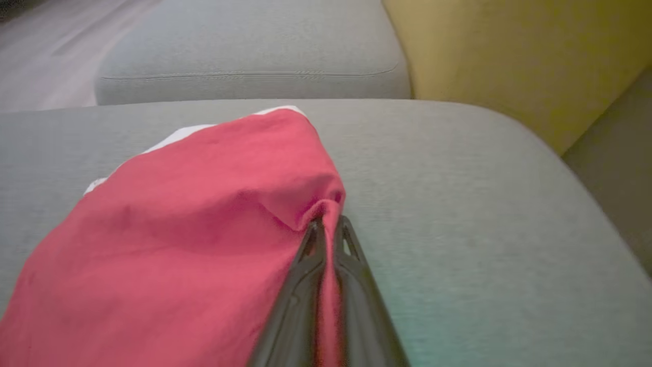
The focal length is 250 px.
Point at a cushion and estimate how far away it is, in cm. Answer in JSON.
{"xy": [243, 49], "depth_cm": 41.8}
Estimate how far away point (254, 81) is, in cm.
39.7
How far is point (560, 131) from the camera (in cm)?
41.7
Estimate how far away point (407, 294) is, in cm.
15.3
